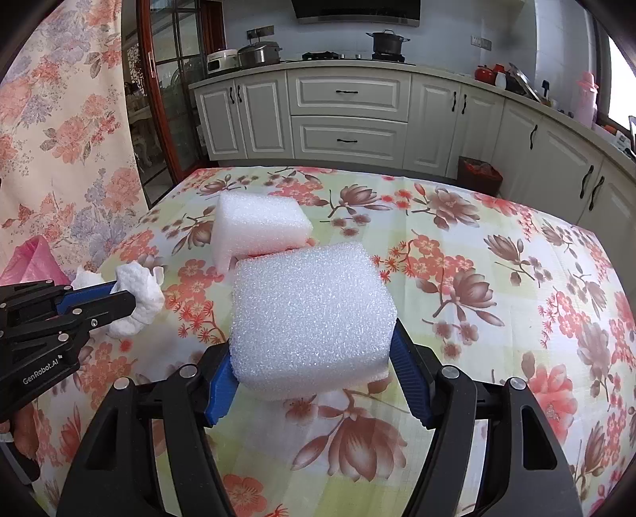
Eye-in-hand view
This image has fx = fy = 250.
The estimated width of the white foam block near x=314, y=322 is 0.068 m.
